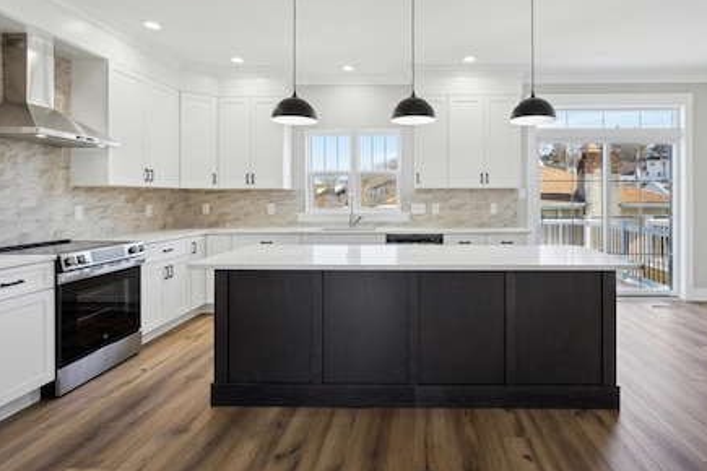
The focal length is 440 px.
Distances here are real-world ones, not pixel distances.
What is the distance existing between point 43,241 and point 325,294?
8.14 ft

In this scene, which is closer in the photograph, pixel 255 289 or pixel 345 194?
pixel 255 289

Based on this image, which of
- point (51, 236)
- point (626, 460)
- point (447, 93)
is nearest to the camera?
point (626, 460)

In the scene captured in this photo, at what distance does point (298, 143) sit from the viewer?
5393 mm

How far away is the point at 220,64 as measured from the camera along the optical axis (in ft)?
16.6

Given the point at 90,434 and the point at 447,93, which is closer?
the point at 90,434

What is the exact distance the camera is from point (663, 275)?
5069mm

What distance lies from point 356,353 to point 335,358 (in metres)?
0.13

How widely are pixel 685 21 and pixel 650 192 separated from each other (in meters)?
2.29

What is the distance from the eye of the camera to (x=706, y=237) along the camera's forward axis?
472 cm

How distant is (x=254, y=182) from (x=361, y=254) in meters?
2.67

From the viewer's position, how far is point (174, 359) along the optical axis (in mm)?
3821

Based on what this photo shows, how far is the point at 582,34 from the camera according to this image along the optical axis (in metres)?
3.63

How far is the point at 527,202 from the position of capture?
497 cm

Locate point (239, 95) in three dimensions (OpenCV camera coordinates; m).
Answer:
(-1.26, -1.63, 5.19)

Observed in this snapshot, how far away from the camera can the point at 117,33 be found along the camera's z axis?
4.03 m

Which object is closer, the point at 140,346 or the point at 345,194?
the point at 140,346

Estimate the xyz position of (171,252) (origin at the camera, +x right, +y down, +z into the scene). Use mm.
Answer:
(-1633, 133, 4400)

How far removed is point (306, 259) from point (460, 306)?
3.22ft

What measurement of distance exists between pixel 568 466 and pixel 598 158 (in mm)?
4083

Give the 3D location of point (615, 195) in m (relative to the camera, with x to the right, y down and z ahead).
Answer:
(3.20, -0.48, 5.02)

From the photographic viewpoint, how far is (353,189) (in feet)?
17.5

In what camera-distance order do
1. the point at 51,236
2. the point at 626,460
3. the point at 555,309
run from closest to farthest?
the point at 626,460
the point at 555,309
the point at 51,236
